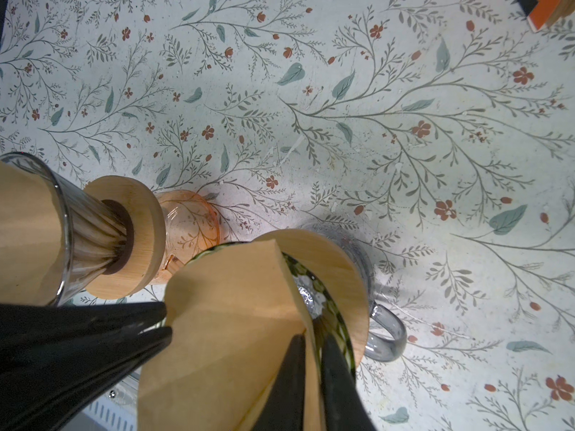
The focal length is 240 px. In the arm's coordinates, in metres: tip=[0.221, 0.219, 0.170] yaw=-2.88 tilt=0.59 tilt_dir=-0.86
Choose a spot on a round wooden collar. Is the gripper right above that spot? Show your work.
Round wooden collar: at (339, 261)
Where the gripper would land: (336, 305)
Offset right in the image: about 0.002 m
Offset up in the image: about 0.024 m
Image right, in the arm's axes = (cos(yaw), sin(yaw)) = (cos(-2.88), sin(-2.88)) = (-0.966, -0.259)
Image up, in the arm's axes = (-sin(yaw), cos(yaw)) = (0.259, -0.966)
Move = offset right * image right + offset up * image up = 0.002 * (-0.966, -0.259) + 0.024 * (0.259, -0.966) = (0.004, -0.024) m
New position = tip + move = (0.221, 0.219) + (0.004, -0.024) = (0.225, 0.195) m
Distance to move = sqrt(0.004^2 + (-0.024)^2) = 0.024 m
Lined up (within 0.02 m)? 0.024 >= 0.02, so no
